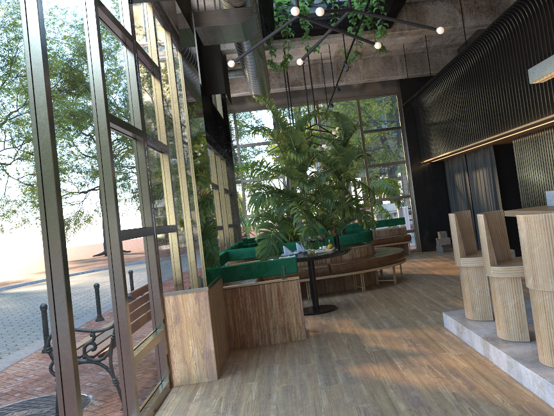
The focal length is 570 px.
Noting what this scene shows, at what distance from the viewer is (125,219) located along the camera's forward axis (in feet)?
14.3

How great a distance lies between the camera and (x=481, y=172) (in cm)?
1023

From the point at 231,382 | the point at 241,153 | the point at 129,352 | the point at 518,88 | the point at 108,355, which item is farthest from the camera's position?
the point at 241,153

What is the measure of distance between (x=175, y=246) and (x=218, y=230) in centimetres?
400

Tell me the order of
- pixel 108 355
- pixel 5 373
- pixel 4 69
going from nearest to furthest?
1. pixel 5 373
2. pixel 4 69
3. pixel 108 355

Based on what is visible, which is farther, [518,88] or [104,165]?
[518,88]

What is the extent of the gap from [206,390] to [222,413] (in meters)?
0.63

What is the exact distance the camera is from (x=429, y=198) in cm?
1290

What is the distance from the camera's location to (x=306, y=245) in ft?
23.6

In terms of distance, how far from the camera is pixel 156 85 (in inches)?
196

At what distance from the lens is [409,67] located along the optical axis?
483 inches

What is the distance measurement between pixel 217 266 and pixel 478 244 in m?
7.02

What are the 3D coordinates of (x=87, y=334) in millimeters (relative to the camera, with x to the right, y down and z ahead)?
(-1051, 704, 3366)

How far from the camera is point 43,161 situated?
297cm

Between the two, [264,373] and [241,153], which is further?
[241,153]

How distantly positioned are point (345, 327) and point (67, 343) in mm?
3774

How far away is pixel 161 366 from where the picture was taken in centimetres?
490

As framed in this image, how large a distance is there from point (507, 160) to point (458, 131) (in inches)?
39.3

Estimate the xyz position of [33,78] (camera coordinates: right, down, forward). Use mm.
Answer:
(-1224, -655, 2977)

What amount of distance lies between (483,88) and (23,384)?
25.3 ft

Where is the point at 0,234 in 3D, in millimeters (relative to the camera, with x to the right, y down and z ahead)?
(-1142, 106, 2515)

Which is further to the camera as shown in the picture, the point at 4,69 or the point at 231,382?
the point at 231,382

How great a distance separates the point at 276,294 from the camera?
595 cm
